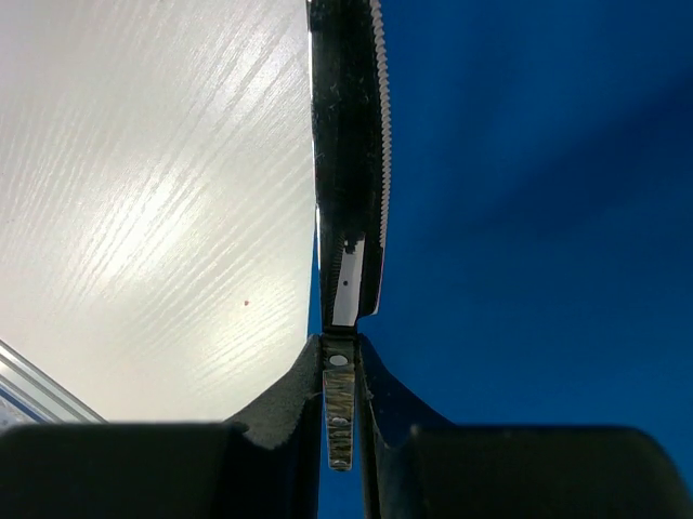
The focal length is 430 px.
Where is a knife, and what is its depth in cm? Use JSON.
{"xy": [350, 92], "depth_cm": 8.6}
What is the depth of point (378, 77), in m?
0.085
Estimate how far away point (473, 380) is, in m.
0.207
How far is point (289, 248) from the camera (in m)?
0.195
